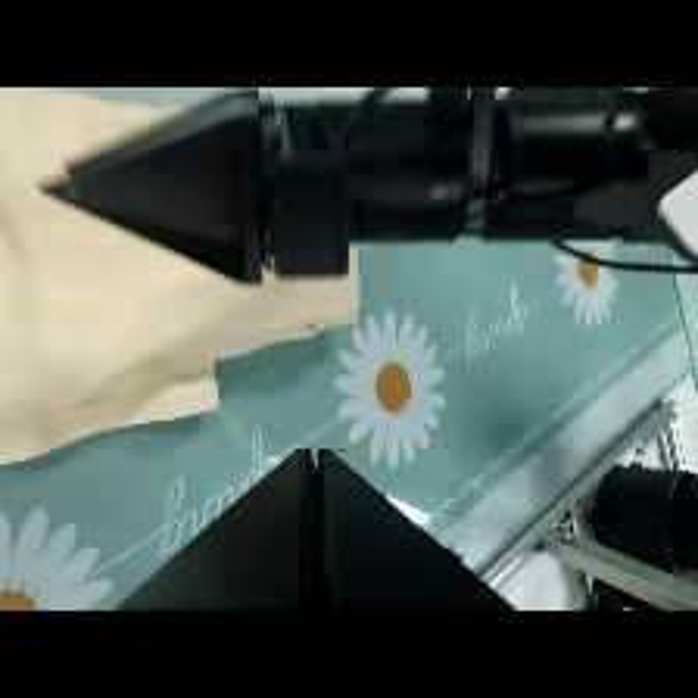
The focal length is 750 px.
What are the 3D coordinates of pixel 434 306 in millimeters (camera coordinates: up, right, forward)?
(43, 88, 601)

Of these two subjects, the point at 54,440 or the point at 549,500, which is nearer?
the point at 54,440

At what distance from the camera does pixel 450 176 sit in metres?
0.290

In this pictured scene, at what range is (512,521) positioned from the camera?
0.654 meters

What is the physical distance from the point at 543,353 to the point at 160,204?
49.0 centimetres

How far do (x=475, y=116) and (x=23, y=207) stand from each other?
240 millimetres

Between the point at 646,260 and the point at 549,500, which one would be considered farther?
the point at 646,260

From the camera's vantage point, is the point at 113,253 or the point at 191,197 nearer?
the point at 191,197

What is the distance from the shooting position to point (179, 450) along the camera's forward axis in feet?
1.454

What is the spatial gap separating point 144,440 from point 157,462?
0.015 metres

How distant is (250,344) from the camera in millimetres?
475

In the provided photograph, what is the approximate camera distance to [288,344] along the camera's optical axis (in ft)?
1.646

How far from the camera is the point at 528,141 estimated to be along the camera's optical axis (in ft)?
0.940

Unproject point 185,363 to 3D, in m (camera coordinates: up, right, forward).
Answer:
(-0.001, -0.083, 0.446)

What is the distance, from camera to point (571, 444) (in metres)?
0.723

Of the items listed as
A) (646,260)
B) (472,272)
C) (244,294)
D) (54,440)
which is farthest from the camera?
(646,260)

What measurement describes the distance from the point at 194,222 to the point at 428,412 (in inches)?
13.18

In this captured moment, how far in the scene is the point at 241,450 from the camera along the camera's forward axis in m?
0.472

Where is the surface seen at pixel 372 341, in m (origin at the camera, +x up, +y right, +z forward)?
(0.015, 0.035, 0.553)

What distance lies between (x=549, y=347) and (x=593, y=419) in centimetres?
10.1

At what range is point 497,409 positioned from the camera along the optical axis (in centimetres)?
64.8

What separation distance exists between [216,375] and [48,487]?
4.75 inches

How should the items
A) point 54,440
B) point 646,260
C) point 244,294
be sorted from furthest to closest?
point 646,260 > point 244,294 > point 54,440
